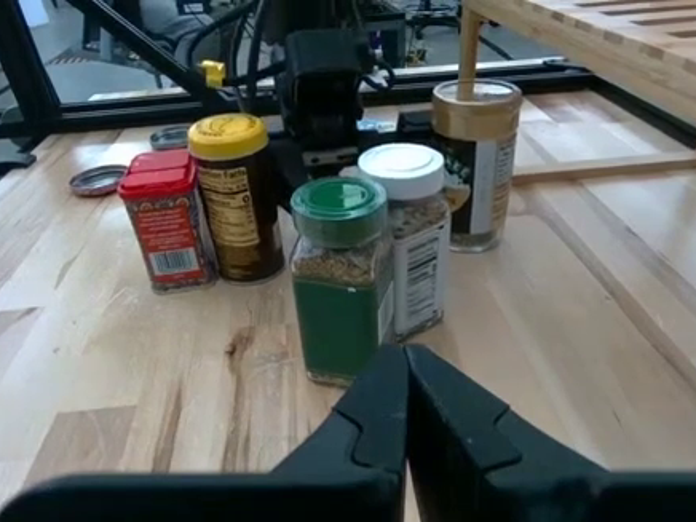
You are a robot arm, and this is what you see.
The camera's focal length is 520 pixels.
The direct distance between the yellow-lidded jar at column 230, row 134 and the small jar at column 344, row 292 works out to 13 centimeters.
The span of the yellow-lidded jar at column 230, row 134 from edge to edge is 4 centimeters.
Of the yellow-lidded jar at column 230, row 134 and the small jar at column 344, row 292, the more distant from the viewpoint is the yellow-lidded jar.
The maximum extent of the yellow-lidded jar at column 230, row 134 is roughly 11 centimeters.
